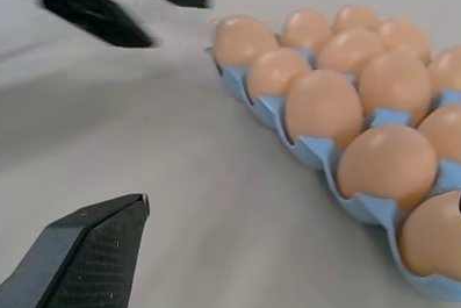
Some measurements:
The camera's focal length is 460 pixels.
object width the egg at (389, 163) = 4.4 cm
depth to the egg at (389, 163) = 20.5 cm
